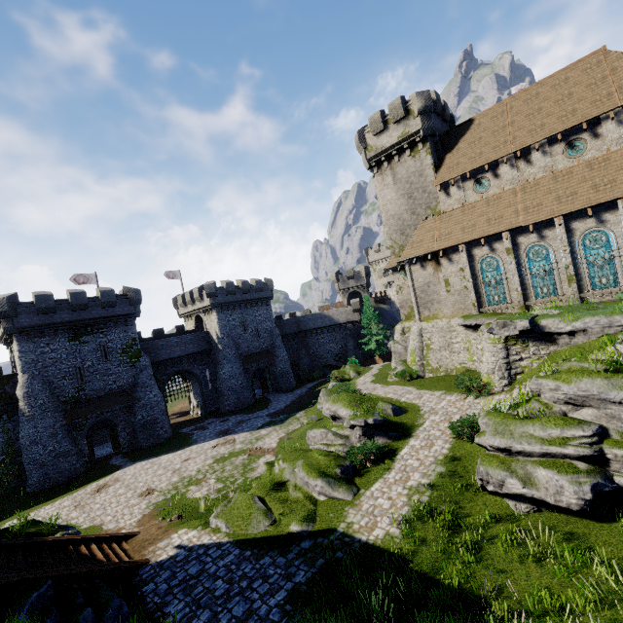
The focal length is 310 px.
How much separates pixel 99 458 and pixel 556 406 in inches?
1483

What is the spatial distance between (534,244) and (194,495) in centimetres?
2817

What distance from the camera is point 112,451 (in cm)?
3403

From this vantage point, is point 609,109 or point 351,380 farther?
point 351,380

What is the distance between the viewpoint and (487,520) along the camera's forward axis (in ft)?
34.0

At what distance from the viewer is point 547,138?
894 inches

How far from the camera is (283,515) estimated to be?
12.5m

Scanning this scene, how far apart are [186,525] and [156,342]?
2920 cm

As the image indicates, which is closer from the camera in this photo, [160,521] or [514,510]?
[514,510]

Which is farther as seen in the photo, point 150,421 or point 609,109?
point 150,421

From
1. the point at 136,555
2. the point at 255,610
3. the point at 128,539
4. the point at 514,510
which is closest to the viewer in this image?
the point at 255,610

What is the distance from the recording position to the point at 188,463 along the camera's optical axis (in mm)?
25156

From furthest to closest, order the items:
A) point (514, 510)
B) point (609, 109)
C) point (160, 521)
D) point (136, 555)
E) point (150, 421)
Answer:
point (150, 421)
point (609, 109)
point (160, 521)
point (136, 555)
point (514, 510)

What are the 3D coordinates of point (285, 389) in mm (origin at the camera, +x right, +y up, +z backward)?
(-3877, -11776, -46812)

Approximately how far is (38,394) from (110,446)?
38.5 feet

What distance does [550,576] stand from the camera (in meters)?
8.00

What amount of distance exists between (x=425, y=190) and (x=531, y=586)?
28286mm

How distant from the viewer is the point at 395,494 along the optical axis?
1223cm

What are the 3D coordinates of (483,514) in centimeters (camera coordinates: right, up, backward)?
(588, -695, -1066)

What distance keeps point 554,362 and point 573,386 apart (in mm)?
8246

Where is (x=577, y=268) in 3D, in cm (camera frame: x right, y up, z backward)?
(1729, 281, -2023)

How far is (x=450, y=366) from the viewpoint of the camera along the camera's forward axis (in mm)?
25422

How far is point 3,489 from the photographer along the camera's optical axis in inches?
1089
